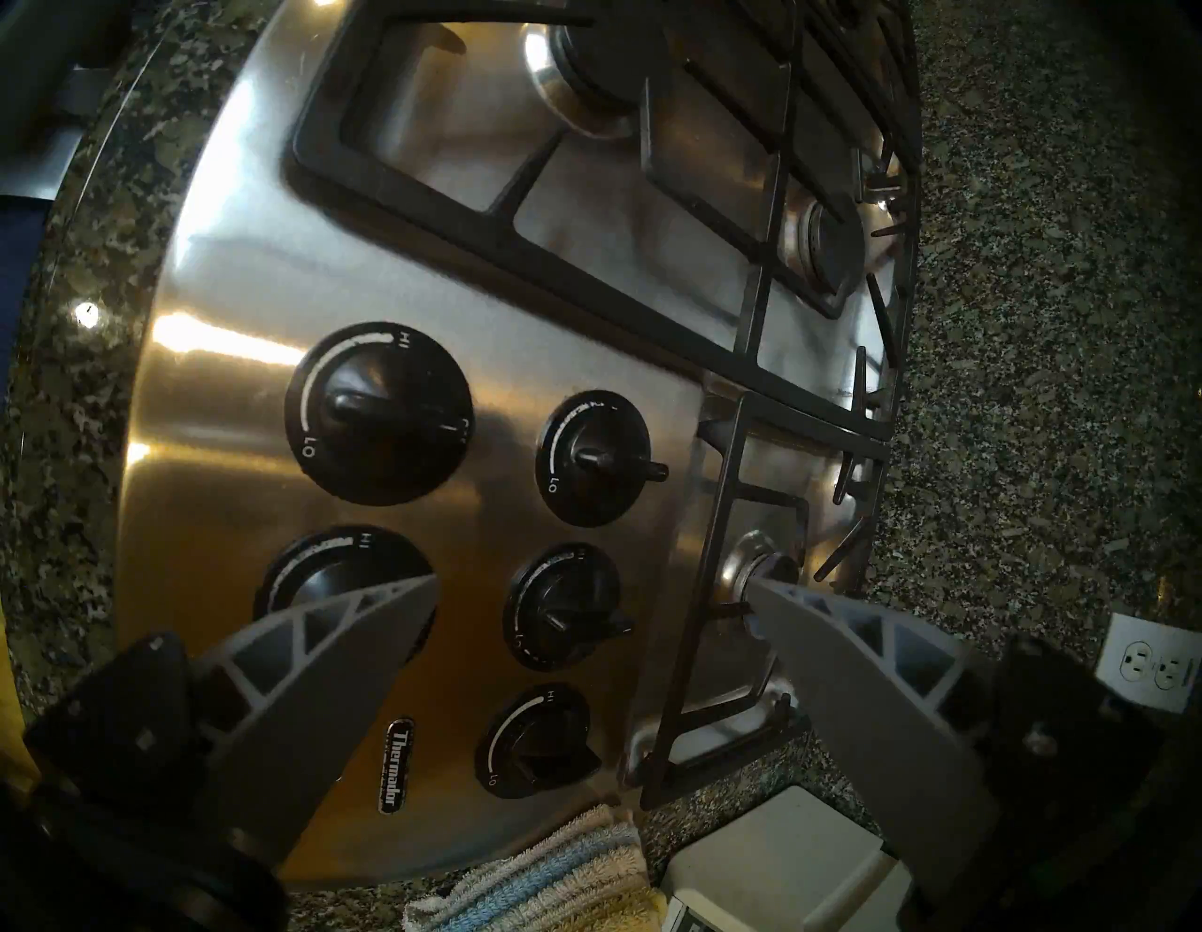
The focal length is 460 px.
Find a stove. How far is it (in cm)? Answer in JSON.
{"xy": [258, 259], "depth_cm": 13.6}
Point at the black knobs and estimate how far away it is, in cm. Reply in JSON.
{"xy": [376, 415], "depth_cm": 14.2}
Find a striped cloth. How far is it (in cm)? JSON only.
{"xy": [532, 879], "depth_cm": 21.2}
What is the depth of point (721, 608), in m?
0.274
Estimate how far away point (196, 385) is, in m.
0.131
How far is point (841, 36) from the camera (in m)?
0.290
